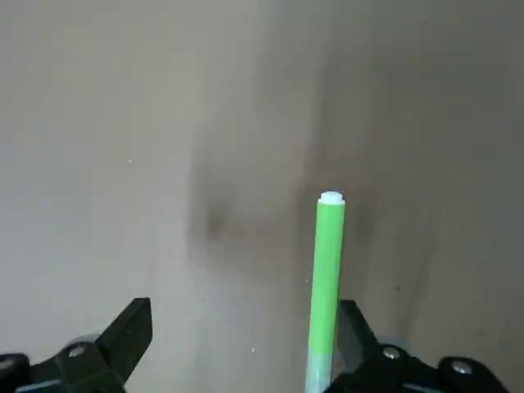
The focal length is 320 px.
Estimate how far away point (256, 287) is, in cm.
19.9
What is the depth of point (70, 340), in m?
0.221
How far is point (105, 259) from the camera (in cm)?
20.9
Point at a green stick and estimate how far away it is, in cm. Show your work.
Position in the image: (330, 206)
Endpoints: (312, 291), (337, 293)
Size in the image = √((337 - 312)² + (293 - 291)²) = 25 px
Real size ≈ 1.5 cm
Depth = focal length · real size / size in the image = 320 · 1.5 / 25 = 19.2 cm
